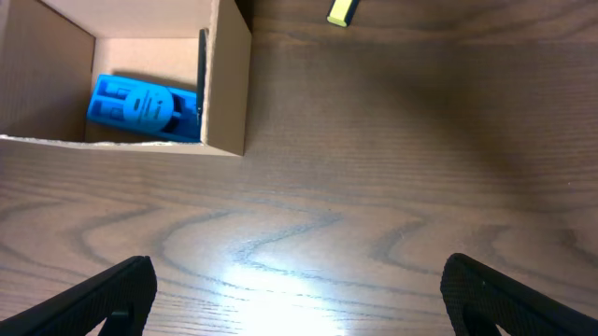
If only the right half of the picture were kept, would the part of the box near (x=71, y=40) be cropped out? Yes.
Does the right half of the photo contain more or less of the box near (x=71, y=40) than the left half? Less.
